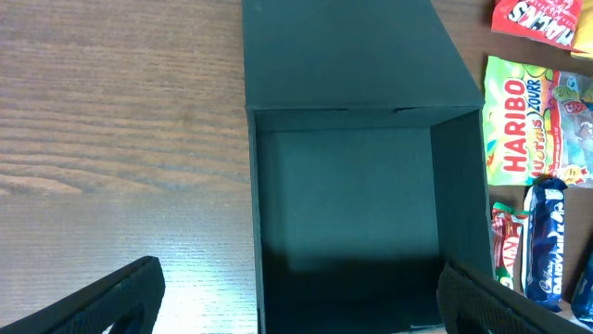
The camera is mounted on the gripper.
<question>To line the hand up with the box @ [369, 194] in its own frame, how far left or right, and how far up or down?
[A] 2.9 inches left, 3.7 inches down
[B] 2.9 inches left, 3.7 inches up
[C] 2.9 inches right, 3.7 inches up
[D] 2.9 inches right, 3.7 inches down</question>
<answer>D</answer>
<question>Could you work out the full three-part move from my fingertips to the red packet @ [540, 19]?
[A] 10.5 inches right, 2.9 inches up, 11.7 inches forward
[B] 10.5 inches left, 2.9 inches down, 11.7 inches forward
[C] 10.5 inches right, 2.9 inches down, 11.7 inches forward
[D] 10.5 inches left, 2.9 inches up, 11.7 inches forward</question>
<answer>A</answer>
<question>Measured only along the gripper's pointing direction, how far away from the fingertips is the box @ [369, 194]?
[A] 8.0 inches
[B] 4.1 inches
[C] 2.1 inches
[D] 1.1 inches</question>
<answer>A</answer>
